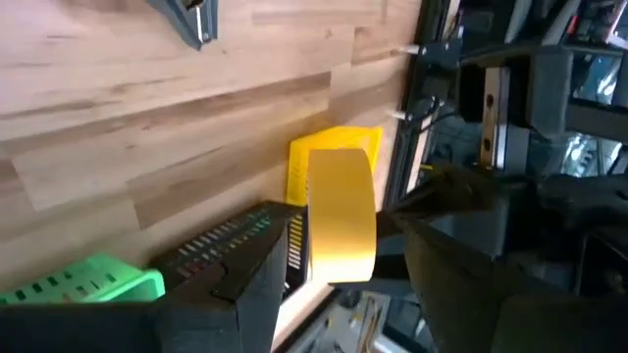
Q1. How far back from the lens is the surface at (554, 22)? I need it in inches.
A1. I'd say 33.4 inches.

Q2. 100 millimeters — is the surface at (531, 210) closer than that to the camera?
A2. no

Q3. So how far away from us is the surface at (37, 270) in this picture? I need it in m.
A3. I'd say 0.187 meters.

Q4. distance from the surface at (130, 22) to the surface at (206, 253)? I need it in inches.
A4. About 6.5 inches, straight-line.

